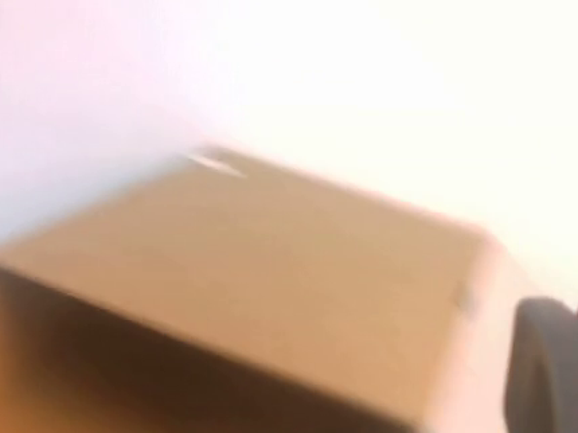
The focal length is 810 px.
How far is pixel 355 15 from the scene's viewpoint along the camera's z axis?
66.2 centimetres

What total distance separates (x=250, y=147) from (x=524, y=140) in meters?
0.232

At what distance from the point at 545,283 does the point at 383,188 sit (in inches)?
6.26

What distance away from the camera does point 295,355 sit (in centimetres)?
44.8

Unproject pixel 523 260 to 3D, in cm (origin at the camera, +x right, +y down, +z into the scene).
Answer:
(20.0, 3.7, 70.7)

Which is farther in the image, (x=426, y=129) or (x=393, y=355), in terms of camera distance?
(x=426, y=129)

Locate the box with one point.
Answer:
[245,257]

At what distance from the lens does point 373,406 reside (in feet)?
1.399

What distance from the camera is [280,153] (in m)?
0.720

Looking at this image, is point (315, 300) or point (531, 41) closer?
point (315, 300)

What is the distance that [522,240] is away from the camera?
2.298ft

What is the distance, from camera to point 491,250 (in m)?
0.703

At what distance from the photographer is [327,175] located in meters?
0.720

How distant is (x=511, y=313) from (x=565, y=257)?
0.069 metres

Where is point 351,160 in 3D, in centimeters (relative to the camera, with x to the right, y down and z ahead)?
(5.4, -4.9, 70.8)

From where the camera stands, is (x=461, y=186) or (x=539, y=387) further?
(x=461, y=186)

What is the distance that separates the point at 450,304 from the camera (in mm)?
555

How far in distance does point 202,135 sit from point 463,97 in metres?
0.230
